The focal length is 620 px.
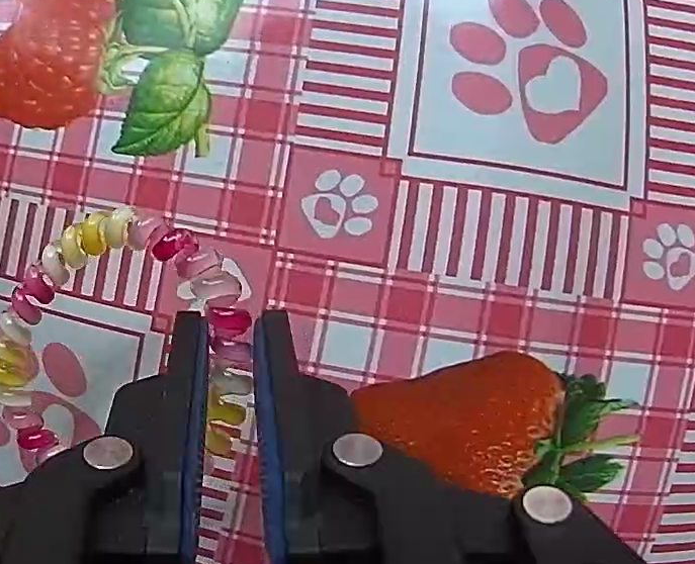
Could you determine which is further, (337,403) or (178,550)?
(337,403)

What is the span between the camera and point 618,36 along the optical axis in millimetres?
165

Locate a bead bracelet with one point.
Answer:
(81, 245)

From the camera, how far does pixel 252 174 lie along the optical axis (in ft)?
0.543

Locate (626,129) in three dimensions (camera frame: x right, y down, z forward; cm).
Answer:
(8.3, -4.0, 16.4)

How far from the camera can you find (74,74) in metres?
0.166

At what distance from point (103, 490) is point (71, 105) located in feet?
0.440

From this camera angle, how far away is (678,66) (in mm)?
164

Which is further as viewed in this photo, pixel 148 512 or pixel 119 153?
pixel 119 153

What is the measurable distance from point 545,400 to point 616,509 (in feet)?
0.143

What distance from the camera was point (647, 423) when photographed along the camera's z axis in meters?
0.163

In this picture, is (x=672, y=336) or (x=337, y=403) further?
(x=672, y=336)

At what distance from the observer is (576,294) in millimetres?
164

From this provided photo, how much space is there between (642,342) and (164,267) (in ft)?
0.448

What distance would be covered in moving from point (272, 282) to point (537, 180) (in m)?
0.077

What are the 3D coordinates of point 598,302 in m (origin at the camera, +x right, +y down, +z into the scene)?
(0.070, 0.008, 0.164)

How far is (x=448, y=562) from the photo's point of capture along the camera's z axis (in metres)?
0.064

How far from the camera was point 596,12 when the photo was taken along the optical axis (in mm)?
165
